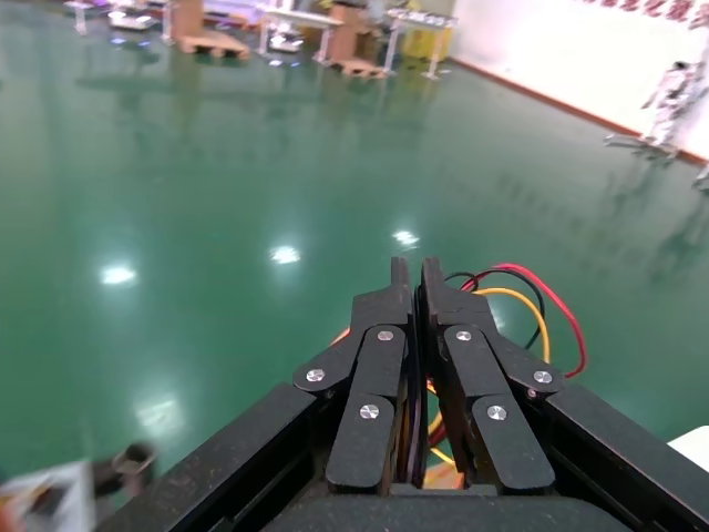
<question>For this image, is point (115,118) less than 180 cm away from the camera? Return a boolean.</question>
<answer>False</answer>
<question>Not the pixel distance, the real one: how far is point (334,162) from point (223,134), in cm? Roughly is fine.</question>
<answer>Just about 96 cm.</answer>
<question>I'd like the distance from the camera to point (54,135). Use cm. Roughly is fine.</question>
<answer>Close to 346 cm.</answer>
